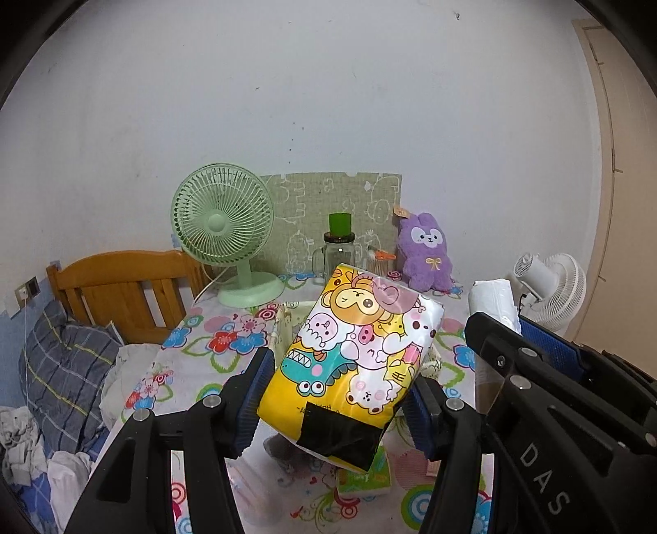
How far from point (196, 420) is the flowered tablecloth at (230, 341)?
41.4 cm
Of the flowered tablecloth at (230, 341) and point (216, 370), which has the smaller depth?
point (216, 370)
How distant is point (113, 294) from point (528, 270)?
141.4 cm
Which object lies further away from the lens, point (196, 420) or point (113, 294)?
point (113, 294)
i need the depth for point (281, 136)
56.7 cm
